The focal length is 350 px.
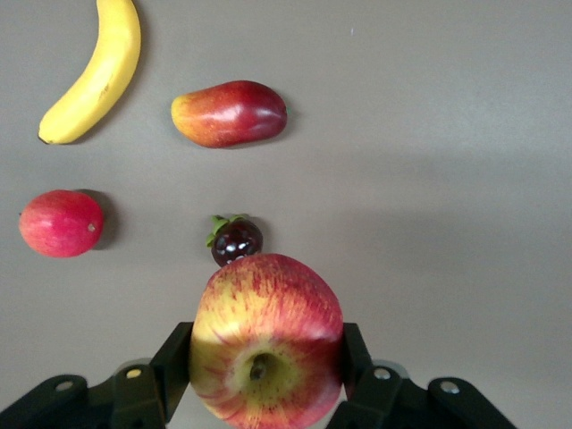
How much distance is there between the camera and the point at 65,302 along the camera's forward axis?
1.483ft

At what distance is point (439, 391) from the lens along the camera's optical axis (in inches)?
4.06

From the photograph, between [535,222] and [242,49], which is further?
[535,222]

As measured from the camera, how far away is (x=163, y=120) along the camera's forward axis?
1.311ft

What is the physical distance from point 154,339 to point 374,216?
330 mm

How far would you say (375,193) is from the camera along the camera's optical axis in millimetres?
413

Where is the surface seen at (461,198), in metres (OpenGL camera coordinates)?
(0.206, 0.023, -0.412)

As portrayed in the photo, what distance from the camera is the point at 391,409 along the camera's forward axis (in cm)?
9.3

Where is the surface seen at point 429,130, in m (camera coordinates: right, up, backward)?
(0.161, 0.101, -0.396)

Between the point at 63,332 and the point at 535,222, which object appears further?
the point at 63,332

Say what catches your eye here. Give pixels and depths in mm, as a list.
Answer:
- small mottled red-yellow apple (265,350): 134 mm

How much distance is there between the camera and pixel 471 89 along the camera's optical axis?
15.16 inches

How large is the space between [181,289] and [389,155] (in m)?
0.31

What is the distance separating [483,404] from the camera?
9.7cm

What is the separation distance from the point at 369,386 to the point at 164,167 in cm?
36.8

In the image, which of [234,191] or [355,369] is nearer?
[355,369]

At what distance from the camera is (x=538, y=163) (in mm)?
401

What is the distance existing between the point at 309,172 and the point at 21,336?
444 mm
